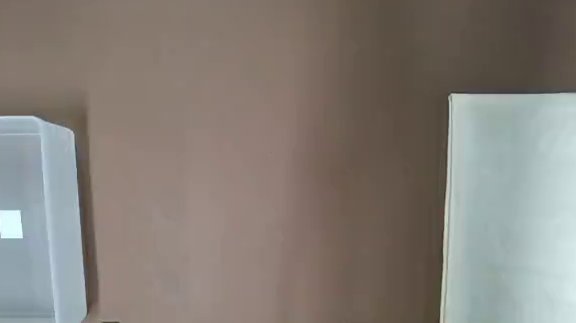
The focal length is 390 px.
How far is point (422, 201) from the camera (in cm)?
59.3
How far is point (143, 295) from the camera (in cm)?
62.4
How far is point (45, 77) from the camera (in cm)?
58.5
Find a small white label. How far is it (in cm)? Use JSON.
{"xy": [9, 218], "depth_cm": 61.2}
